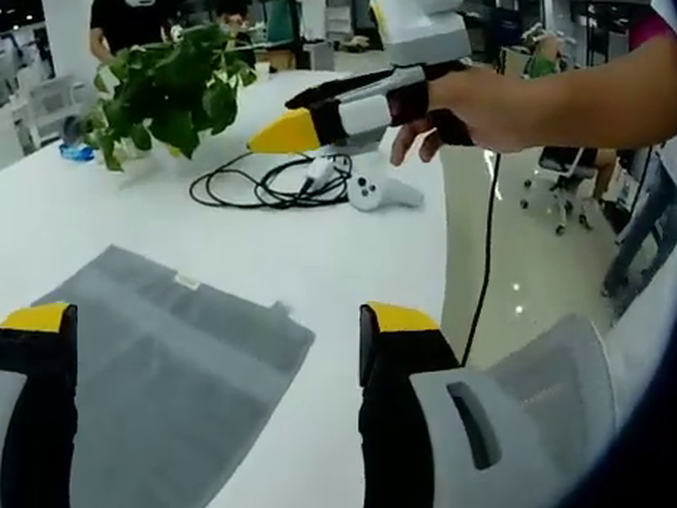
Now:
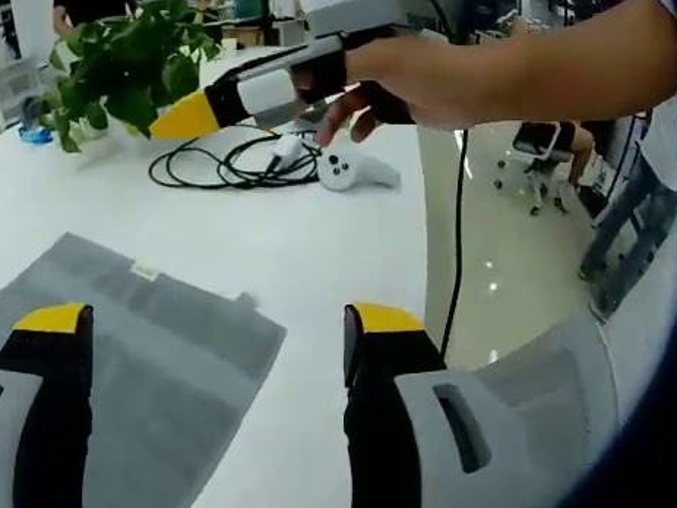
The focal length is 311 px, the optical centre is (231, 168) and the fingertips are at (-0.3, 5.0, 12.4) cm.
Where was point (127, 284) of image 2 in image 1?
[170, 292]
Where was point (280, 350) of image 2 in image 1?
[308, 352]
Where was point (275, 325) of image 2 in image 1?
[306, 330]
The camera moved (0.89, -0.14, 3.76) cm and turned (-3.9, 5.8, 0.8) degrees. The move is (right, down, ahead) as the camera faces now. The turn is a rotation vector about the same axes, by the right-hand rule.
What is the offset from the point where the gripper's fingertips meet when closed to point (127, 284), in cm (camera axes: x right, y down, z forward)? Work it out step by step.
Match in image 1: (170, 292)
Lens distortion: too large to triangulate
Estimated depth ≈ 33.6 cm
Right of the camera ≈ -12.3 cm
Down from the camera ≈ 13.8 cm
From the fingertips = (right, down, depth) − fingertips = (-12.3, 13.8, 33.6) − (-0.3, 5.0, 12.4) = (-12.0, 8.8, 21.2) cm
Is that point where the fingertips would close? no
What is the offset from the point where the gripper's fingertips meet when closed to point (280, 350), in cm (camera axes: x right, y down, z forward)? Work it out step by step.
Match in image 1: (308, 352)
Lens distortion: too large to triangulate
Estimated depth ≈ 25.4 cm
Right of the camera ≈ 4.5 cm
Down from the camera ≈ 17.1 cm
From the fingertips = (right, down, depth) − fingertips = (4.5, 17.1, 25.4) − (-0.3, 5.0, 12.4) = (4.8, 12.1, 13.0) cm
Is that point where the fingertips would close? no
